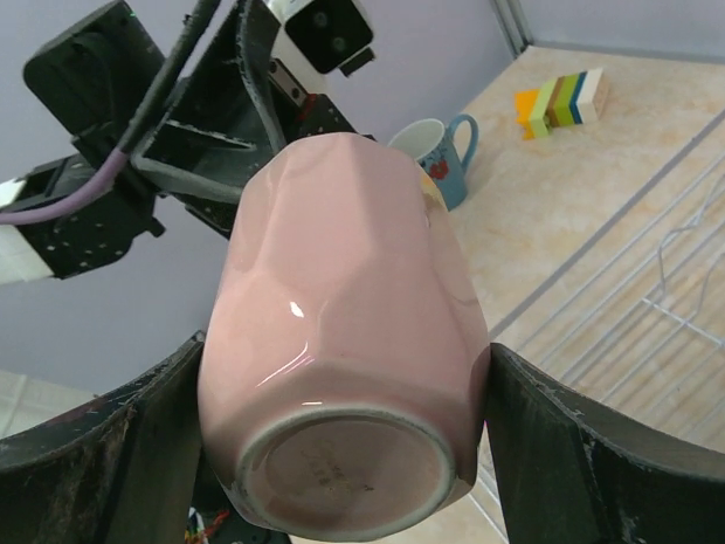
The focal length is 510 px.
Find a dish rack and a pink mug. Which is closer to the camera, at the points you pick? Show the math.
Dish rack: pixel (691, 321), depth ≈ 42.3 cm
Pink mug: pixel (346, 359), depth ≈ 10.1 cm
Compare the depths: 10.1 < 42.3
Closer: pink mug
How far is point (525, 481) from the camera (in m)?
0.106
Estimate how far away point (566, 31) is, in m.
0.762
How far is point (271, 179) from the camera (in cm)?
14.8
